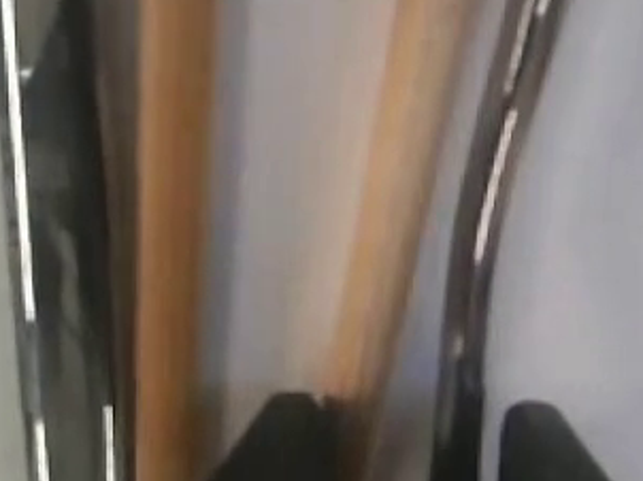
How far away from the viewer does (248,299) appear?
0.12 metres

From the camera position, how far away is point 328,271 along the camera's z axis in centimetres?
11.8

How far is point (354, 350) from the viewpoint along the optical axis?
0.398ft

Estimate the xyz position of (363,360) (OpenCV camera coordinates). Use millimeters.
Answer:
(5, 14, 122)

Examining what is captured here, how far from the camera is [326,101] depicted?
0.11 meters

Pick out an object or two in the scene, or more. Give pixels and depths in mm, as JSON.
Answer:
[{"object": "steel cutlery", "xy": [35, 224], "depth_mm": 114}, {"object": "wooden chopsticks", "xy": [175, 120], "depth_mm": 111}]

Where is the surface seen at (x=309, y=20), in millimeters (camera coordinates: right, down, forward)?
(-1, -22, 107)

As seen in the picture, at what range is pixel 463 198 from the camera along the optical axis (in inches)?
4.48

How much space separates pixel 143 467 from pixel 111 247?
0.03 m

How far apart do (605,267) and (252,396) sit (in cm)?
4.4

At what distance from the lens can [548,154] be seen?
11.2 centimetres

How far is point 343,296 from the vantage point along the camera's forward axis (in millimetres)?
119

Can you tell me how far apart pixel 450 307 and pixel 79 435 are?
0.148 ft

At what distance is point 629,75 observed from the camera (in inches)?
4.25
